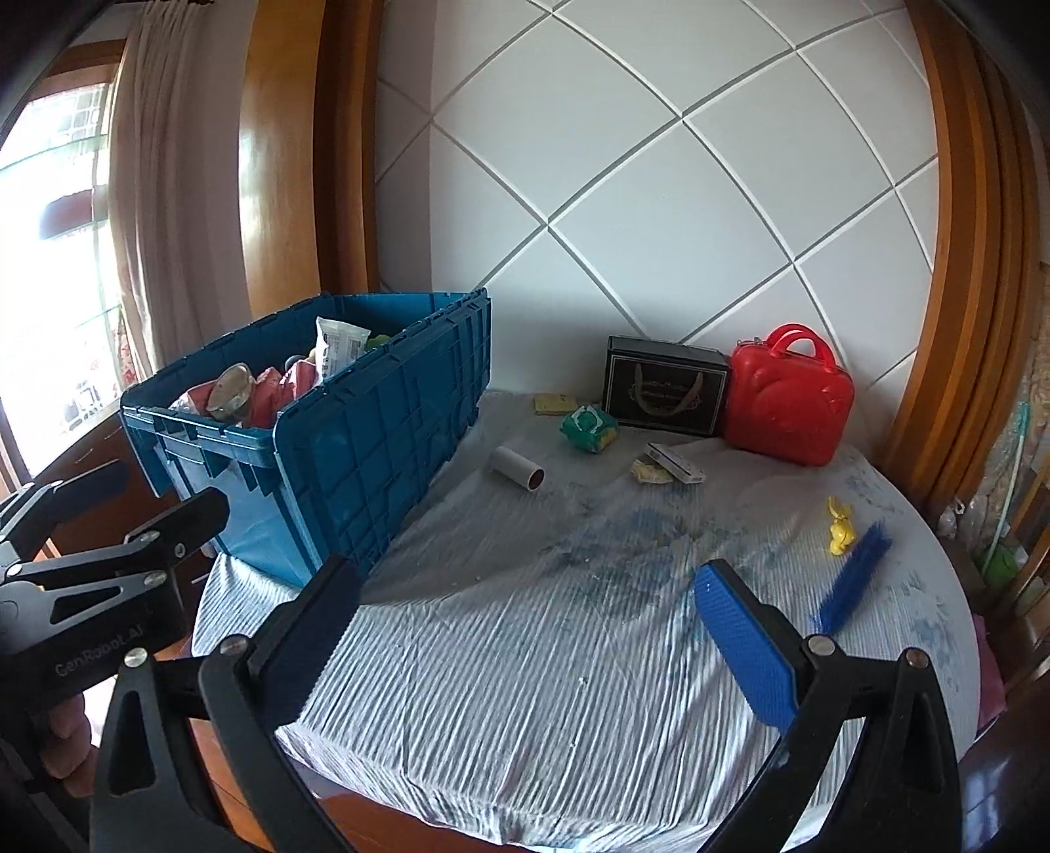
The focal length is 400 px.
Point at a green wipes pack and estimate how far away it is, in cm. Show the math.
Position in the image: (589, 428)
Edges: (573, 412), (607, 446)
Apparent size = sqrt((607 - 573)^2 + (446 - 412)^2) = 48 px
Real size: about 10.0 cm
Depth = focal length * real size / apparent size = 400 * 10.0 / 48 = 83.3 cm
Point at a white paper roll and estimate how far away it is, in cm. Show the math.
Position in the image: (517, 468)
Edges: (490, 454), (542, 483)
Apparent size = sqrt((542 - 490)^2 + (483 - 454)^2) = 60 px
Real size: about 11.3 cm
Depth = focal length * real size / apparent size = 400 * 11.3 / 60 = 75.3 cm
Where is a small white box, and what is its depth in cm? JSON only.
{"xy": [676, 463], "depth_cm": 73.5}
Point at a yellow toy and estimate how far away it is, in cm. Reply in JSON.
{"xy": [840, 525], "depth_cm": 53.9}
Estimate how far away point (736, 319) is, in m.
0.84
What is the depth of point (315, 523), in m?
0.34
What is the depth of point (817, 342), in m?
0.68
